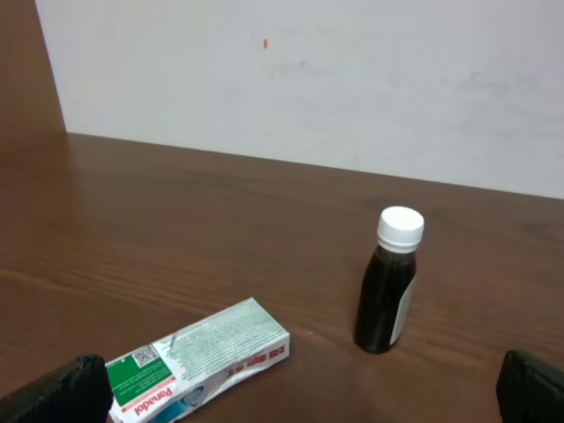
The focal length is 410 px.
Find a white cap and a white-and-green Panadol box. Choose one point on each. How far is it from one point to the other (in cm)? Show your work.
White cap: at (400, 229), depth: about 26.6 cm
White-and-green Panadol box: at (197, 366), depth: about 26.2 cm
Gap in the image plane: about 15.8 cm
Depth gap = 26.6 - 26.2 = 0.4 cm
Distance = sqrt(gap in the image plane^2 + depth gap^2) = sqrt(15.8^2 + 0.4^2) = 15.8 cm
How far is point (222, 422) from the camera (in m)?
0.264
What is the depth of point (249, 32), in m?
0.549
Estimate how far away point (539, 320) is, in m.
0.360
